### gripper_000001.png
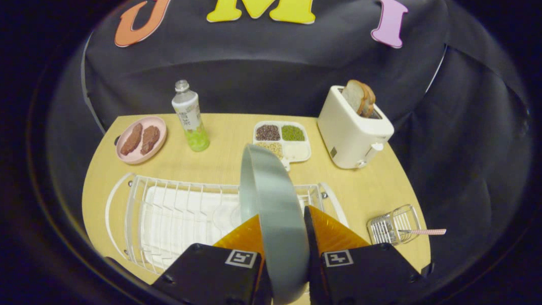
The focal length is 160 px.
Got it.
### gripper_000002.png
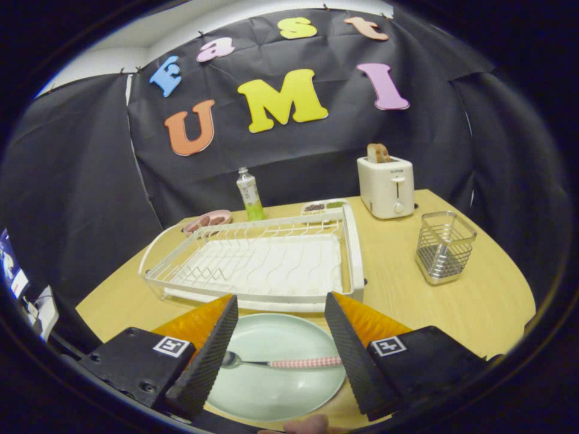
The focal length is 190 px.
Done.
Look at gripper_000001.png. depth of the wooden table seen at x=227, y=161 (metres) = 0.428
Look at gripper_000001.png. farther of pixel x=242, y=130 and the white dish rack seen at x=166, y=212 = pixel x=242, y=130
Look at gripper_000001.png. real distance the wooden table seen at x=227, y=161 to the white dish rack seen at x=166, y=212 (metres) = 0.229
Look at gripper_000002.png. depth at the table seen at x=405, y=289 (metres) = 0.236
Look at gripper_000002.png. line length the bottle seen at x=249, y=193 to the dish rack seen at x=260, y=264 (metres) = 0.284
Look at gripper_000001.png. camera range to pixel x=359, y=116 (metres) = 0.316
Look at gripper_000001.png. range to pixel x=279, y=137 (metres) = 0.492
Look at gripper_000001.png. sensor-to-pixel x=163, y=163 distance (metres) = 0.404
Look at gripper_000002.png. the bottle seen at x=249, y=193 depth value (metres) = 0.590
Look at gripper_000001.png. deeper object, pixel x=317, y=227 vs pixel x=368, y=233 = pixel x=368, y=233
